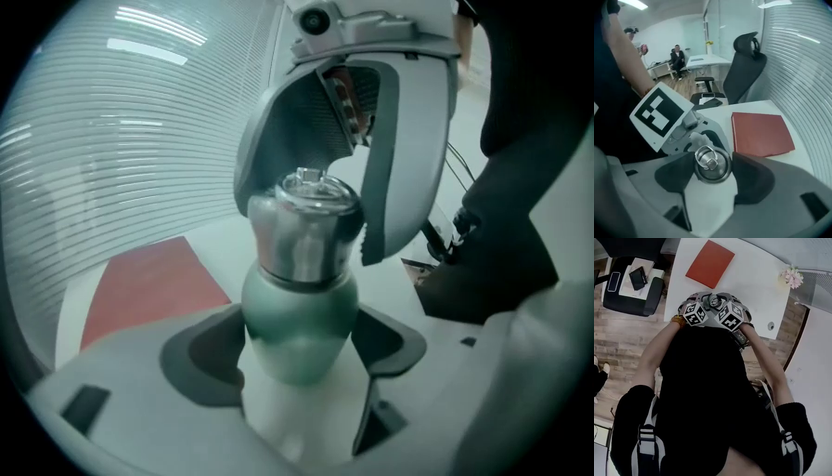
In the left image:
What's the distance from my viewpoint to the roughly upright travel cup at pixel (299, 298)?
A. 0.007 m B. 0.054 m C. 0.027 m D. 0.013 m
B.
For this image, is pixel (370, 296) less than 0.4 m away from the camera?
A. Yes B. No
A.
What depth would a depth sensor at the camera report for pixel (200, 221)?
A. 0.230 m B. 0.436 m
B.
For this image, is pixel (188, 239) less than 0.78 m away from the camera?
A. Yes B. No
A.
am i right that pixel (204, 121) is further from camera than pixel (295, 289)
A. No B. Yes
B.
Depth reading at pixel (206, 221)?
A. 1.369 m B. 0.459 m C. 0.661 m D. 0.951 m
B.
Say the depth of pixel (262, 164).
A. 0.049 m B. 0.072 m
B.
